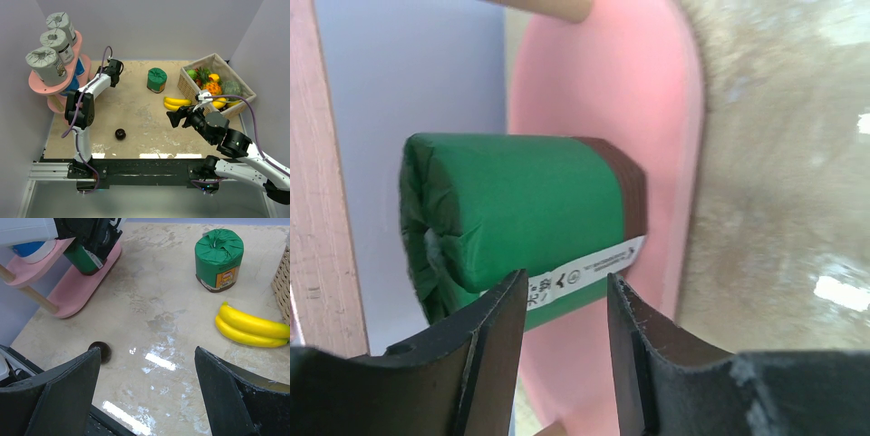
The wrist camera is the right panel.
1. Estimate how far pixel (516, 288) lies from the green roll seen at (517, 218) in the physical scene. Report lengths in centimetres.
3.1 centimetres
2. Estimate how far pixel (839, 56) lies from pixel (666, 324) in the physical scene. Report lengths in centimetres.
14.6 centimetres
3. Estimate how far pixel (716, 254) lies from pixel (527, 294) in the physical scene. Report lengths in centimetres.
12.4 centimetres
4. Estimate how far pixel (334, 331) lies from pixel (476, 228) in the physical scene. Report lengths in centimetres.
5.3 centimetres
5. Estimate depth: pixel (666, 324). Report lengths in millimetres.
89 millimetres
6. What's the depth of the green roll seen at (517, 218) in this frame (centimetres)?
14.1 centimetres
